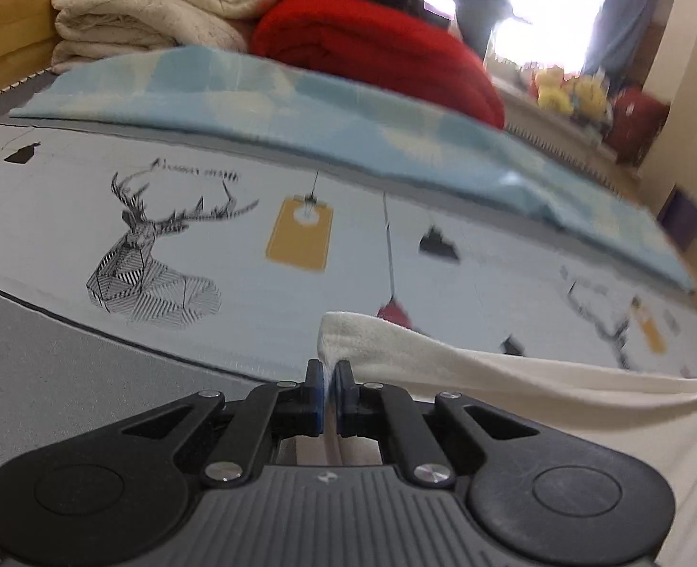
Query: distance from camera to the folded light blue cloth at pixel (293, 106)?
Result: about 57.3 centimetres
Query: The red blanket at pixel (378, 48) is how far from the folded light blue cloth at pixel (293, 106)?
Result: about 20.9 centimetres
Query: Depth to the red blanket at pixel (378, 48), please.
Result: about 57.6 centimetres
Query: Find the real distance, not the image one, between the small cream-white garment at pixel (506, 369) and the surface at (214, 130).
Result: about 49.4 centimetres
